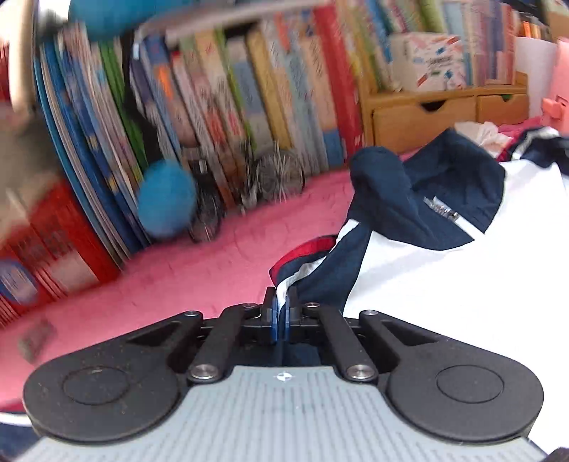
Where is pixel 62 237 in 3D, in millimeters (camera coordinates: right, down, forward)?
(-259, 9, 232)

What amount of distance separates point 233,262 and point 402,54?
0.367 m

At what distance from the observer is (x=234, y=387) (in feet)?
0.176

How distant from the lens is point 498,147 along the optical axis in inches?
12.11

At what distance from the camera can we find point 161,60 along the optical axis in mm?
223

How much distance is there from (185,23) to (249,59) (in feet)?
0.303

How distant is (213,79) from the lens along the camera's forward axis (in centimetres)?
26.0

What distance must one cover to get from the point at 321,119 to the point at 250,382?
0.330 m

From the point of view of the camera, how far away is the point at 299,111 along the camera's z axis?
31.7cm

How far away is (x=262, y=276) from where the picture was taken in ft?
0.770

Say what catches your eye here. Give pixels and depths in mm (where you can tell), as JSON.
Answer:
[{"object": "pink cloth", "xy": [199, 270], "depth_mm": 257}, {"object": "jacket", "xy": [445, 277]}]

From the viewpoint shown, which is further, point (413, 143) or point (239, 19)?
point (413, 143)

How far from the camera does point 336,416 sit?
0.044m

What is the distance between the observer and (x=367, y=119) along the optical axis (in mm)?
310

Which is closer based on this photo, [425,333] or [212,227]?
[425,333]

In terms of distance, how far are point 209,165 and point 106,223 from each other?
0.143m

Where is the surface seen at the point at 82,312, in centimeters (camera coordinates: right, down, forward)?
(-24.0, 9.8, 23.9)
